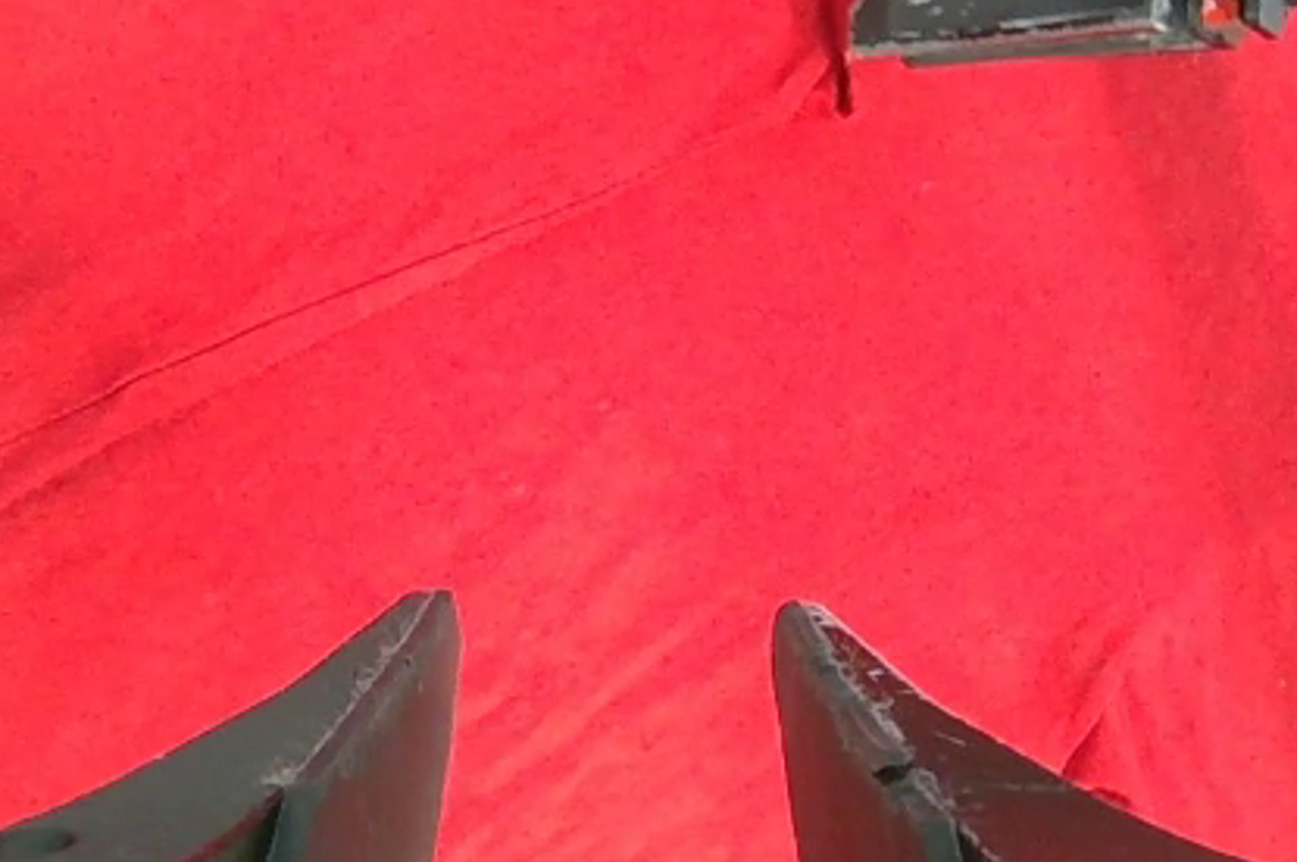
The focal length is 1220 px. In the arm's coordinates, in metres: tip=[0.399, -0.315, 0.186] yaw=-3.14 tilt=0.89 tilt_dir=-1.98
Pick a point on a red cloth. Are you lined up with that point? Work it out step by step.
Red cloth: at (239, 213)
Spot straight below the gripper: (319, 497)
Gap right in the picture ≈ -0.020 m
Gap up in the picture ≈ 0.067 m
Picture right, in the arm's axes = (cos(yaw), sin(yaw)) = (cos(-3.14), sin(-3.14)) = (-1.000, -0.002)
Picture up, in the arm's axes = (-sin(yaw), cos(yaw)) = (0.002, -1.000)
Move = gap right · picture right + gap up · picture up = -0.020 · (-1.000, -0.002) + 0.067 · (0.002, -1.000) = (0.020, -0.067) m
Goal = tip + move = (0.399, -0.315) + (0.020, -0.067) = (0.419, -0.382) m
Length of the move = √(0.020² + (-0.067)²) = 0.070 m
Lined up (within 0.02 m)? 0.070 ≥ 0.02, so no
